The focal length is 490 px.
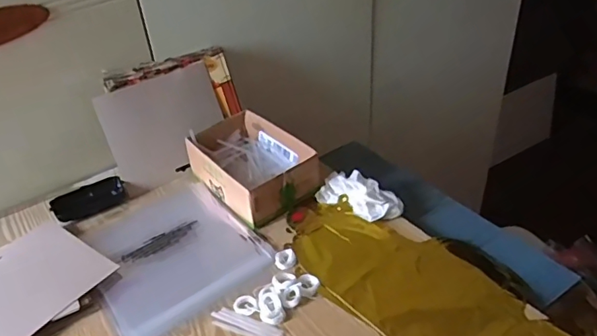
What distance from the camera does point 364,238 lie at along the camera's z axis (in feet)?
2.19

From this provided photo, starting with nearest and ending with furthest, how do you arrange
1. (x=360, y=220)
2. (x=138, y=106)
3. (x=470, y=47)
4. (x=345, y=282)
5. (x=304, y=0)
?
1. (x=345, y=282)
2. (x=360, y=220)
3. (x=138, y=106)
4. (x=304, y=0)
5. (x=470, y=47)

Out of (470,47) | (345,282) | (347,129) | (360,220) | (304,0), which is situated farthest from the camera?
(470,47)

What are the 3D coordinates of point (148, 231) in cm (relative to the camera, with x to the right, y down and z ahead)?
(-21.9, 9.2, 70.1)

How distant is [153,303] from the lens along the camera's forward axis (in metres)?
0.60

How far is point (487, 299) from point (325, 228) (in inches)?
8.45

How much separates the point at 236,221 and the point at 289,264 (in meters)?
0.12

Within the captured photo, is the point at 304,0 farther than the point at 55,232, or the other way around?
the point at 304,0

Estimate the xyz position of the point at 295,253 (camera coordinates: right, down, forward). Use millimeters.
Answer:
(-5, 113, 654)

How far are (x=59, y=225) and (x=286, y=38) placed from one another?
2.008ft

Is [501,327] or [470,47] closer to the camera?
[501,327]

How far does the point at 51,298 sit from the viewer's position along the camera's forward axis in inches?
23.31

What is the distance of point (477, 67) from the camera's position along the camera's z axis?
1.42m

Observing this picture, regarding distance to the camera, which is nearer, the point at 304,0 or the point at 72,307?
the point at 72,307

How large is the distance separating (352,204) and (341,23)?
0.49 m

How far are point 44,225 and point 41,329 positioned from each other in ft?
0.65

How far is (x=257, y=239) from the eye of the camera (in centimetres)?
67.4

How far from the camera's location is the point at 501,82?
4.729 feet

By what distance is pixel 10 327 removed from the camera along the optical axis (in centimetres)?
56.2

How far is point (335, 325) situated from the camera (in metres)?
0.56

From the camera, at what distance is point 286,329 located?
0.56 m

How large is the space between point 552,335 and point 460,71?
102.0cm

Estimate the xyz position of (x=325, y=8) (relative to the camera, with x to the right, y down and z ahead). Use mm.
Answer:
(54, -329, 1032)
